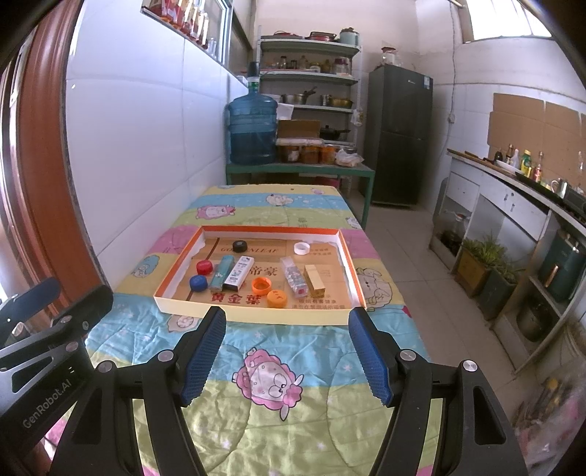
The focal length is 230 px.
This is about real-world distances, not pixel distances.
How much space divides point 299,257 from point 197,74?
735 mm

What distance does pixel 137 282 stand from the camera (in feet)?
1.136

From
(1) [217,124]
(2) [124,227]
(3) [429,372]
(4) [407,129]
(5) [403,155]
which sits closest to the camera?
(3) [429,372]

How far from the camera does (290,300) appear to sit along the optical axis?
0.335m

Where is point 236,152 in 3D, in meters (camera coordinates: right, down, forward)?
(-0.285, -0.540, 1.135)

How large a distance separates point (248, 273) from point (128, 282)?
0.234 meters

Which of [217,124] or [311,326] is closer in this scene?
[311,326]

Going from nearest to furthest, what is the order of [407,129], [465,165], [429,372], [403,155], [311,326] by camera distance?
[429,372]
[311,326]
[465,165]
[407,129]
[403,155]

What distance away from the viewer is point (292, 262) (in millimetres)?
379

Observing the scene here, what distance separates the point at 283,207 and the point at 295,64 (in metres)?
2.146

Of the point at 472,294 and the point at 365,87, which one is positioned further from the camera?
the point at 365,87

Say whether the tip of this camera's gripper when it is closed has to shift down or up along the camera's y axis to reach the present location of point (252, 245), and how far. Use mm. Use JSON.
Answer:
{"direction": "up", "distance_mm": 48}

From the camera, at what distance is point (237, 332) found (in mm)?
274

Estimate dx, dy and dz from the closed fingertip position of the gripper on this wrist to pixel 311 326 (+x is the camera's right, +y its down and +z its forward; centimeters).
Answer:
(3.0, 6.6, 16.5)

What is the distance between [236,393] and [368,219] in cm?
187.7

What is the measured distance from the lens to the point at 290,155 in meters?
1.158

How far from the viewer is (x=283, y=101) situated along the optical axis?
1854 millimetres

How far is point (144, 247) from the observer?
42.9 cm

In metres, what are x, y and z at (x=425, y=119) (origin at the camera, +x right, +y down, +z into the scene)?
(1.332, -1.289, 1.626)

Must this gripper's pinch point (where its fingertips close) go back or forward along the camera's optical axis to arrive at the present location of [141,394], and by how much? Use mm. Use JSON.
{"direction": "back", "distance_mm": 71}

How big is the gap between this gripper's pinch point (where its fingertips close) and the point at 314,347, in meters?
0.160

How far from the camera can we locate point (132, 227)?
0.384 meters

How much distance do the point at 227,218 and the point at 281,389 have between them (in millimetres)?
458

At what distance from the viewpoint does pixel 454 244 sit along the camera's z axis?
125.6 centimetres

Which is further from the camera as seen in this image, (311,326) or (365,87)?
(365,87)

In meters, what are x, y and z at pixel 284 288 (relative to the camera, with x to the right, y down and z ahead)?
(-0.006, 0.059, 0.356)

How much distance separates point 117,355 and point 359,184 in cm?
259.9
